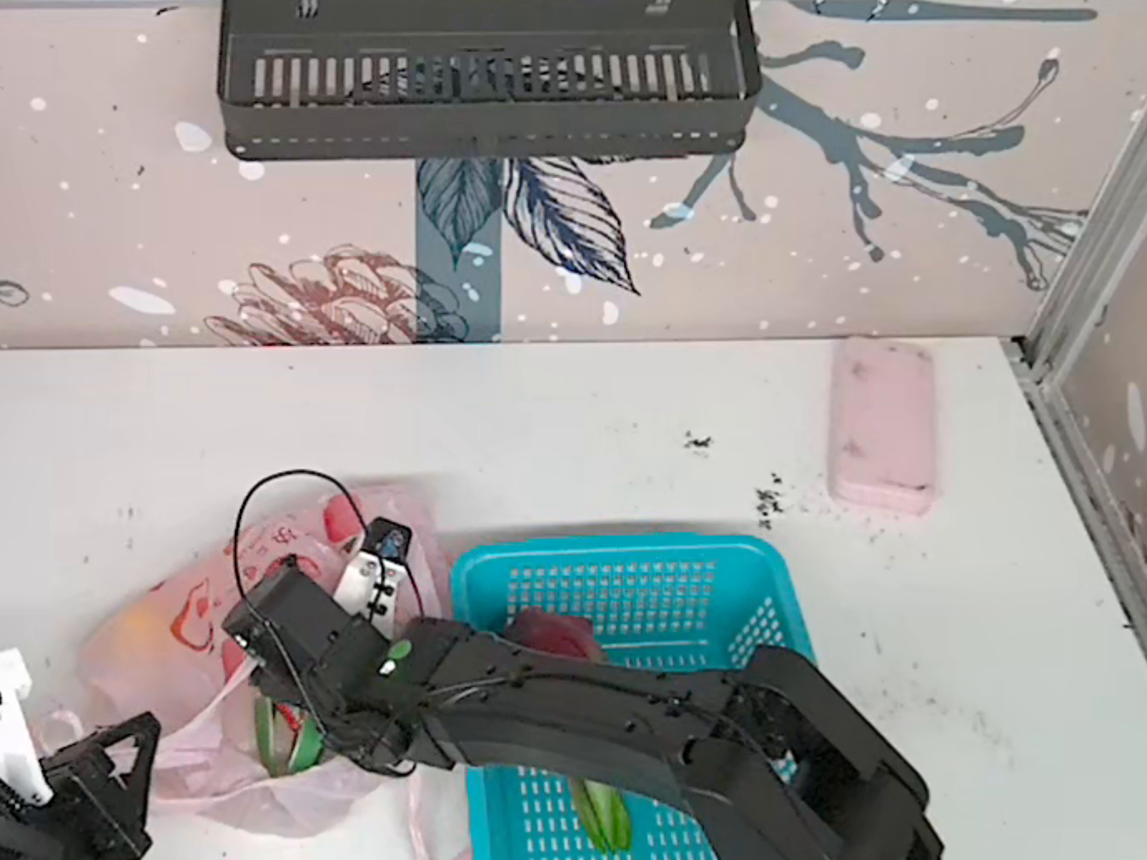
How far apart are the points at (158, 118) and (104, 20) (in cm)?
10.2
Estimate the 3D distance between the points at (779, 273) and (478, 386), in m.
0.330
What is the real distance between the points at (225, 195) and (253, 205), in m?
0.029
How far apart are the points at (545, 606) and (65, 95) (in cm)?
61.0
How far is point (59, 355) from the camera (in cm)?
126.7
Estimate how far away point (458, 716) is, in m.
0.666
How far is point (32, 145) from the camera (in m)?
1.114
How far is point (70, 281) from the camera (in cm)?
123.5
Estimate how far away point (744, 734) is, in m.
0.590
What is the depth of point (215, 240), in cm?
119.8
